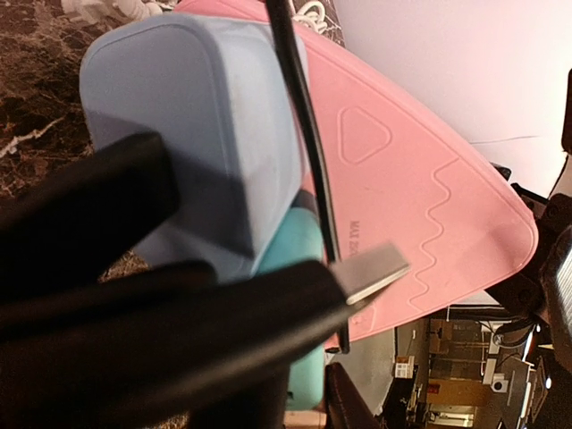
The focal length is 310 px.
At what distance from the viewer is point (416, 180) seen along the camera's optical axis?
9.5 centimetres

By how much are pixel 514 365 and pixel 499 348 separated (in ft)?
0.24

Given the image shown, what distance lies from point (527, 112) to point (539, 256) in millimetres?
570

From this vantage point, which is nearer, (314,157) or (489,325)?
(314,157)

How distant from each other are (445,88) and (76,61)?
0.65 metres

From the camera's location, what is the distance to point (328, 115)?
93 mm

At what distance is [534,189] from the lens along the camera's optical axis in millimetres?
504

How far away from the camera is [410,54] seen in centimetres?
56.0

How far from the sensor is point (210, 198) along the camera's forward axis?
6.2 cm

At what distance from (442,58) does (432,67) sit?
33 mm

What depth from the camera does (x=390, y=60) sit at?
0.59 m

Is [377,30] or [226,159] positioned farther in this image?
[377,30]

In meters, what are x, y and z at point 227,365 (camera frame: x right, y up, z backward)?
(-0.008, -0.024, -0.044)

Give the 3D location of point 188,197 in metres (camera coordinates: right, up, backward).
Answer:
(-0.019, 0.004, -0.063)

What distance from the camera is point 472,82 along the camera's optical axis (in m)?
0.51

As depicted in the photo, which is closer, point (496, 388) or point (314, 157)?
point (314, 157)

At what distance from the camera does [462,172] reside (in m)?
0.09
